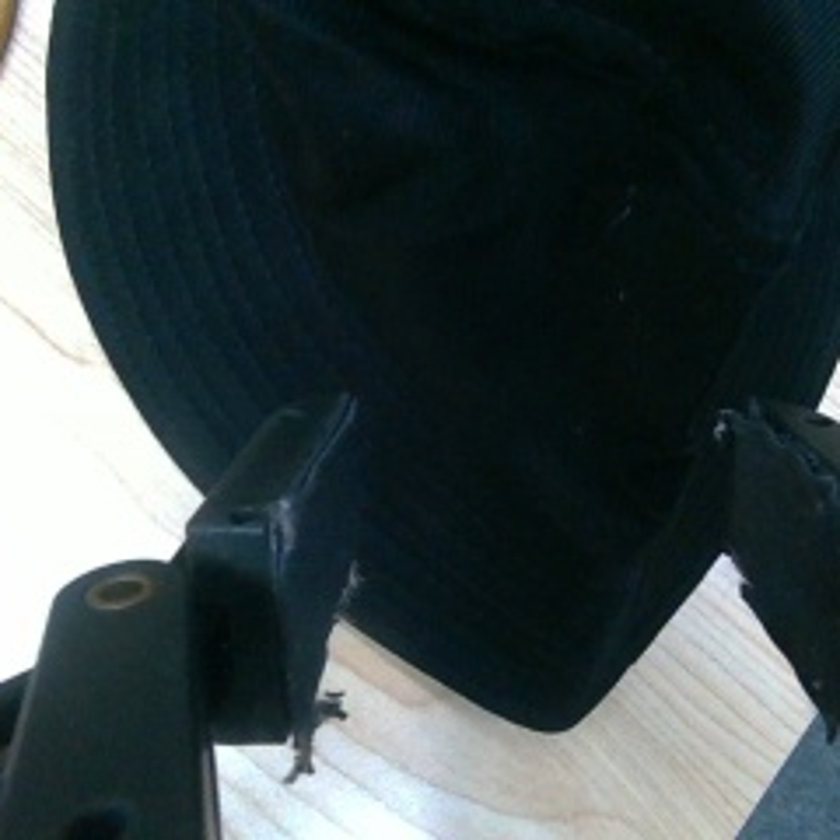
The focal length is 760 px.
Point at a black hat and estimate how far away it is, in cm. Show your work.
Position in the image: (491, 215)
Opposite edges: (113, 364), (831, 364)
Apparent span = 831 - 113 = 718 px
Actual span ≈ 21.2 cm
Depth = focal length × actual span / apparent span = 760 × 21.2 / 718 = 22.4 cm
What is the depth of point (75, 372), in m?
0.199
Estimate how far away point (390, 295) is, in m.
0.206
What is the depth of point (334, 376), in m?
0.203
